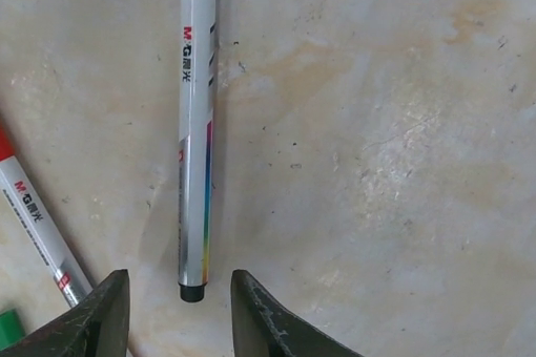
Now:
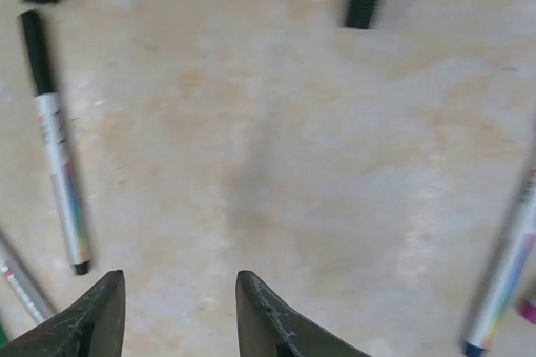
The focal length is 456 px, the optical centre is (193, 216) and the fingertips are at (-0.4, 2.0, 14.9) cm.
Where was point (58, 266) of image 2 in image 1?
[144, 275]
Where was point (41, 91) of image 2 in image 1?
out of view
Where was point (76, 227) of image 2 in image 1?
[204, 231]
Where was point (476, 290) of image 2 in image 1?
out of view
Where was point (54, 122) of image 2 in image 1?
[206, 44]
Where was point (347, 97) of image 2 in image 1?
out of view
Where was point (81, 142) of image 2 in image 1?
[238, 86]
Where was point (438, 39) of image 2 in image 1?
out of view
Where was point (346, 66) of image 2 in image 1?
out of view
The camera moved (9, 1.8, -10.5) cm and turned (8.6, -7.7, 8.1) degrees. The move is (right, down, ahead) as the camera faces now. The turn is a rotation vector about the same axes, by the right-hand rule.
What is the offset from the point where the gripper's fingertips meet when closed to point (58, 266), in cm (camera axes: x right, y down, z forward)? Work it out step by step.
In image 1: (144, 275)
Lens distortion: small
Without the rotation = (144, 275) rotated by (-8.6, 7.7, -8.1) degrees = (219, 348)
Disparity in x = 219 − 58 = 161 px
Pixels from centre = 219 − 193 = 26 px
Depth = (focal length × move right − pixels from centre × move ahead) / disparity = (456 × 9 − 26 × (-10.5)) / 161 = (4104 − (-273)) / 161 = 4377 / 161 = 27.2 cm
Right of the camera = (x − centre x) × depth / focal length = (58 − 193) × 27.2 / 456 = -8.1 cm
Down from the camera = (y − centre y) × depth / focal length = (266 − 216) × 27.2 / 456 = 3.0 cm
From the fingertips = (right, down, depth) − fingertips = (-8.1, 3.0, 27.2) − (-0.4, 2.0, 14.9) = (-7.7, 1.0, 12.3) cm
Between the fingers? no
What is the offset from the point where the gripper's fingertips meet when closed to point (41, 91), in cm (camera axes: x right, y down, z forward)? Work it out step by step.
In image 1: out of view, so can't triangulate
Depth ≈ 23.6 cm
Right of the camera = (x − centre x) × depth / focal length = (41 − 193) × 23.6 / 456 = -7.9 cm
Down from the camera = (y − centre y) × depth / focal length = (91 − 216) × 23.6 / 456 = -6.5 cm
From the fingertips = (right, down, depth) − fingertips = (-7.9, -6.5, 23.6) − (-0.4, 2.0, 14.9) = (-7.5, -8.5, 8.7) cm
Between the fingers? no
